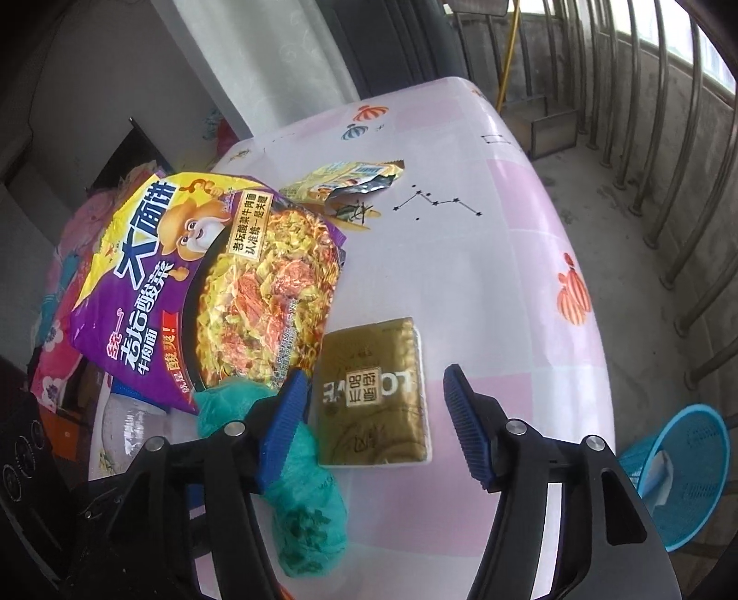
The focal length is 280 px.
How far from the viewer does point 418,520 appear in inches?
4.69

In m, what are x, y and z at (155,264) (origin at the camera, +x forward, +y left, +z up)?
(0.152, 0.156, 0.028)

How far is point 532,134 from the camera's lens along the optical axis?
77.6 cm

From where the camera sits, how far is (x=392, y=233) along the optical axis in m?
0.228

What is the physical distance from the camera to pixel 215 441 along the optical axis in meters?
0.065

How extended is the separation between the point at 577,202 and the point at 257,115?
3.329ft

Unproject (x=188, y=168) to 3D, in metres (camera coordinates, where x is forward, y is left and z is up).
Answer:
(1.611, 1.438, 1.032)

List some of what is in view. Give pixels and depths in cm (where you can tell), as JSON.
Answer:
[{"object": "big purple noodle bag", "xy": [194, 277], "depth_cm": 15.1}, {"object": "flat gold box", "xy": [374, 416]}, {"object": "blue mesh basket", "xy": [683, 471]}, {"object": "torn yellow wrapper", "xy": [351, 180], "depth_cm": 22.7}]

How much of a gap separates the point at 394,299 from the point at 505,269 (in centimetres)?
8.0

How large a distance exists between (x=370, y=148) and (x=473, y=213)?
0.189 meters

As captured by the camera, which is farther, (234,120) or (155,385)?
(234,120)

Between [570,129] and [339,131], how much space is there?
1039mm

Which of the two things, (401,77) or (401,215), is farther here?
(401,77)

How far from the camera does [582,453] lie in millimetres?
58

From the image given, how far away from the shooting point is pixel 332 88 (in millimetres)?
670

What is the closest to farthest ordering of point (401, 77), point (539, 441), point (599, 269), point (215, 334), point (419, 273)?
point (539, 441) < point (215, 334) < point (419, 273) < point (599, 269) < point (401, 77)

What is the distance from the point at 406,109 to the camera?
36.9 cm

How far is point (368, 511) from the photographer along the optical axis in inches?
5.08
